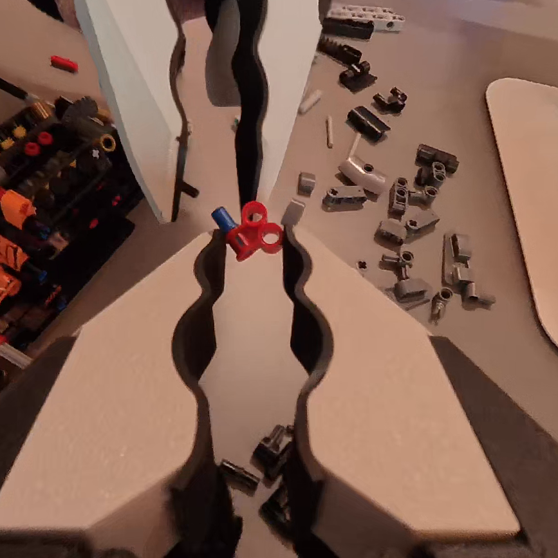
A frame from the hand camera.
1. Along the viewing direction, how far away is the spot at [188, 419] in cm?
7.7
2. distance from the spot at [71, 356] to the spot at [498, 535] in cm?
6.9
3. Where along the depth axis is the spot at [399, 537], counting from the camera in cm?
6.4
4. Range to the spot at [71, 356] in cm?
8.7
5. So how far away from us is the spot at [133, 293] in this picture in cm?
10.4
6. What depth does the camera see the spot at [369, 42] at in cm?
37.6
